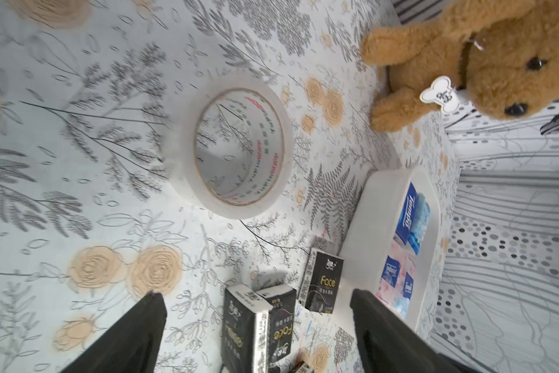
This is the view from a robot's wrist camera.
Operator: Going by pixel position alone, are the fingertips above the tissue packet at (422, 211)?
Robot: no
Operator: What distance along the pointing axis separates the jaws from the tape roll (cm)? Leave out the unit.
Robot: 13.1
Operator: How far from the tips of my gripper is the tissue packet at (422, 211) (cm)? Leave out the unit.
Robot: 33.9
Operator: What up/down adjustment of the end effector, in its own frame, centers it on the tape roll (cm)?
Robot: 0.6 up
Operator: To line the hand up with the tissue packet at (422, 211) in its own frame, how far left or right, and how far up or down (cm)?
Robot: 24.6 right, then 10.7 down
